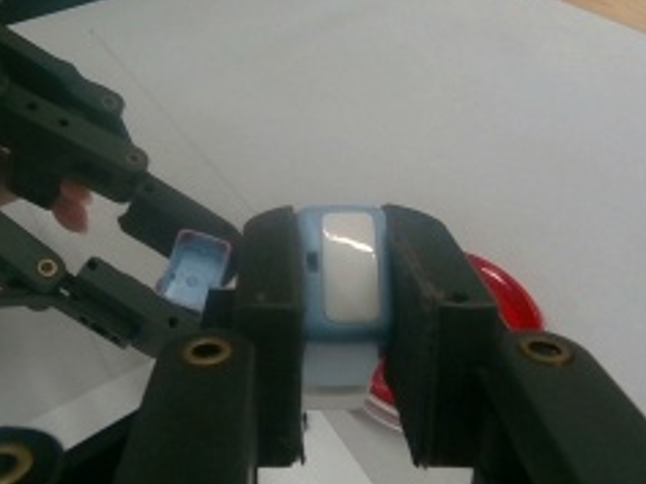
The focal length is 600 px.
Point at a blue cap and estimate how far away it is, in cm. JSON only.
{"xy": [195, 266], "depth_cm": 17.9}
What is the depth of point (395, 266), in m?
0.087
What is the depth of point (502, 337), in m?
0.073
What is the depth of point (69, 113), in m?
0.181
